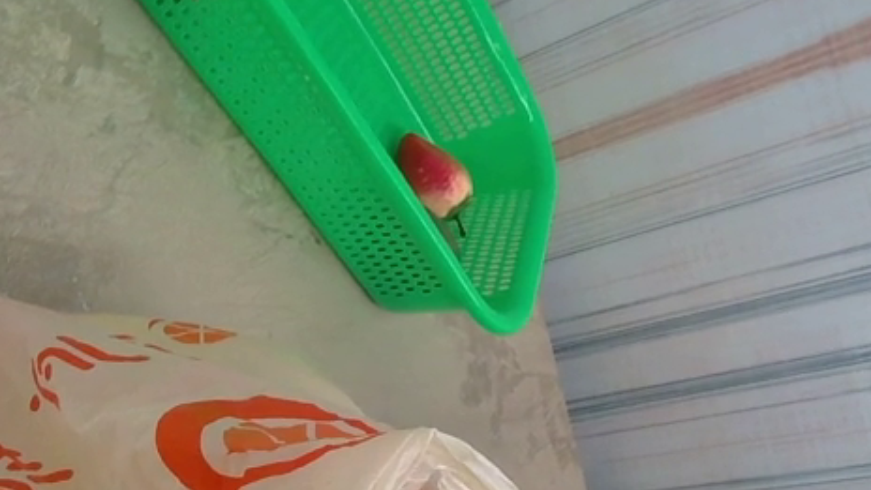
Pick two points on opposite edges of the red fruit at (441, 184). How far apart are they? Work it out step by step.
Physical size ≈ 6.9 cm
Edge pixels: (398, 151), (466, 204)
Size in pixels = √((466 − 398)² + (204 − 151)²) = 86 px
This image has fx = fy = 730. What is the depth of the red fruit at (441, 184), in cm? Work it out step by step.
Depth = focal length × physical size ÷ size in pixels = 730 × 6.9 ÷ 86 = 58.6 cm
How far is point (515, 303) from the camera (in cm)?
52.3
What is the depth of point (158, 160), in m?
0.40
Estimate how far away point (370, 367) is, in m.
0.52
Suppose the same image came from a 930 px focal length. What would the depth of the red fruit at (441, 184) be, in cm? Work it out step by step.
Depth = focal length × physical size ÷ size in pixels = 930 × 6.9 ÷ 86 = 74.6 cm
